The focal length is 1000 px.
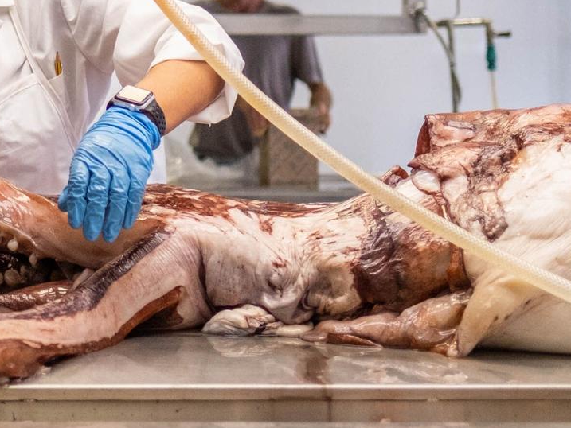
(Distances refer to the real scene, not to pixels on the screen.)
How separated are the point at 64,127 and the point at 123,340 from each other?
75 centimetres

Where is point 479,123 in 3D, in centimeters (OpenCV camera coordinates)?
(37, -18, 193)

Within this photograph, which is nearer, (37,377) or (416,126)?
(37,377)

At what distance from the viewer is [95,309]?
5.09ft

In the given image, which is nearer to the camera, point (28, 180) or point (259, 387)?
point (259, 387)

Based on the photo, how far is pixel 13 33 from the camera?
83.3 inches

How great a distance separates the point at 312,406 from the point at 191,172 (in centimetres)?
311

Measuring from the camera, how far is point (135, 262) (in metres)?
1.64

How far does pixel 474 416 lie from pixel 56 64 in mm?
1329

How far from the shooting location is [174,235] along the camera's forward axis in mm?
1683

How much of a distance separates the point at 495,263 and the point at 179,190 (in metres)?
0.66

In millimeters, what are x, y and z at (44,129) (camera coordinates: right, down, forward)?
(-531, -186, 2144)

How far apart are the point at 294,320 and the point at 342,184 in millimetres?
2672

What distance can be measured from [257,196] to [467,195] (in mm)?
2213

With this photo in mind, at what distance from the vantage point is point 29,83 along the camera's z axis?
6.95ft

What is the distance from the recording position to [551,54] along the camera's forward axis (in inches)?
306

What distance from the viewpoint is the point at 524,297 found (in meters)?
1.62

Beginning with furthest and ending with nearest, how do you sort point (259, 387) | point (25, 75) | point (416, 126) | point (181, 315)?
point (416, 126) > point (25, 75) > point (181, 315) > point (259, 387)

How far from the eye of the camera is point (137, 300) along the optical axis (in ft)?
5.35

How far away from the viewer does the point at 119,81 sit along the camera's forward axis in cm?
237

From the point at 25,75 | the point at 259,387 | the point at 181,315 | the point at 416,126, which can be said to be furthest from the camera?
the point at 416,126

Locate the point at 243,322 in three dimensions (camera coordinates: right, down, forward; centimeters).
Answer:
(-8, 19, 174)

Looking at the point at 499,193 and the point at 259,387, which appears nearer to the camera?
the point at 259,387
